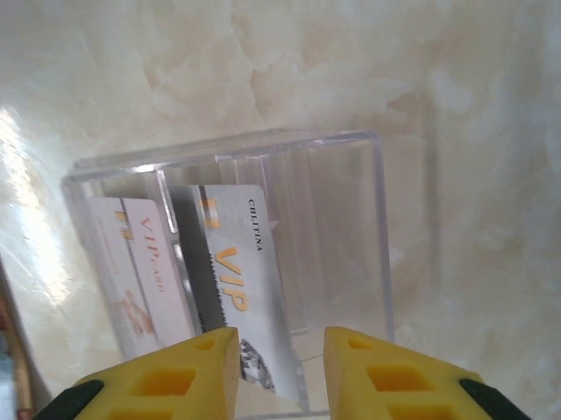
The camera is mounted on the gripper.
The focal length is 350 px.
Taking depth into account, what's the distance between point x=542, y=297 and the whitish card at x=141, y=263 (centimeters)?
21.9 cm
distance from camera to the whitish card at x=141, y=263 (centimeters)?
13.9 cm
Compute the depth of point x=418, y=380 in camera coordinates. I need it in centimeters.
6.7 cm
Looking at this photo, is point x=179, y=157 farther from the camera than the grey card at x=241, y=272? Answer yes or no.
yes
